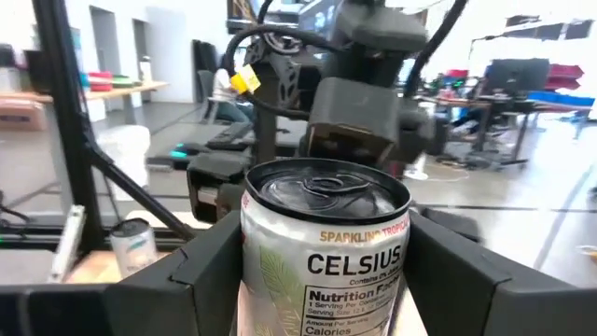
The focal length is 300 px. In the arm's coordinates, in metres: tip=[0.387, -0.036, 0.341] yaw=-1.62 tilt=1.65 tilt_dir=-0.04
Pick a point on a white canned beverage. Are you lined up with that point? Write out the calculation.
White canned beverage: at (326, 224)
Where the gripper would land if it went straight down: (325, 221)
Offset right in the picture ≈ -0.004 m
Offset up in the picture ≈ -0.030 m
Picture right, in the arm's axes = (cos(yaw), sin(yaw)) = (cos(-1.62), sin(-1.62)) = (-0.049, -0.999)
Picture up, in the arm's axes = (-sin(yaw), cos(yaw)) = (0.999, -0.049)
Move = offset right × picture right + offset up × picture up = -0.004 × (-0.049, -0.999) + (-0.030) × (0.999, -0.049) = (-0.030, 0.005) m
Target = tip + move = (0.387, -0.036) + (-0.030, 0.005) = (0.357, -0.031) m
Distance to move = √((-0.030)² + 0.005²) = 0.030 m
Lined up (within 0.02 m)? 0.030 ≥ 0.02, so no
